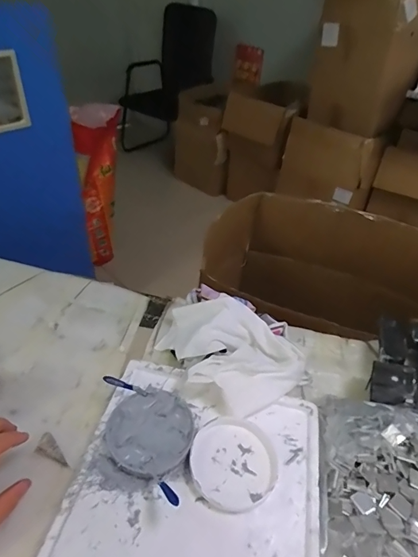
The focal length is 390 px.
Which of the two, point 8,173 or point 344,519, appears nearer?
point 344,519

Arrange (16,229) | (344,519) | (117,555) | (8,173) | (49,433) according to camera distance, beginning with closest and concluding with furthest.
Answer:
(117,555) < (344,519) < (49,433) < (8,173) < (16,229)

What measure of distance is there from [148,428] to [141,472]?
5.3 centimetres

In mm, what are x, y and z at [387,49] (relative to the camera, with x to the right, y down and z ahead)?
(679, -874, 1472)

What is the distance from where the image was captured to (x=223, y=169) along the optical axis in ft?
7.494

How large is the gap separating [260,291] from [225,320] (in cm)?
75.0

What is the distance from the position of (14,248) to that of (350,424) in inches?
53.69

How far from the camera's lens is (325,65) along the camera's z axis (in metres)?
1.652

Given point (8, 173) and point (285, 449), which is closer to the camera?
point (285, 449)

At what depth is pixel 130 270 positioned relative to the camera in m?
1.827

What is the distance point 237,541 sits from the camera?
0.377m

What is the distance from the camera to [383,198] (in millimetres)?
1757

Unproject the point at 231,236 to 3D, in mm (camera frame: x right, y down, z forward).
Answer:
(62, -114, 1057)

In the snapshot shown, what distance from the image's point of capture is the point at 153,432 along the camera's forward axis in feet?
1.476

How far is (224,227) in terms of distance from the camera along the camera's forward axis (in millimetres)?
1001

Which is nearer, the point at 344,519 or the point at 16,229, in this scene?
the point at 344,519

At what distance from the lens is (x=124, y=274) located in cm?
182.8

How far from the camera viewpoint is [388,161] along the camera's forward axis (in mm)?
1686

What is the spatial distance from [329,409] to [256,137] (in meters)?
1.937

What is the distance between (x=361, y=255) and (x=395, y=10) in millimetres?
968

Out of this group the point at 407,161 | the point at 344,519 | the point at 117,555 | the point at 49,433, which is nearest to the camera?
the point at 117,555

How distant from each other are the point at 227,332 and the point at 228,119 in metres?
1.836

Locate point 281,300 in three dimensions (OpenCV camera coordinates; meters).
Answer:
(0.241, 0.072, 1.285)
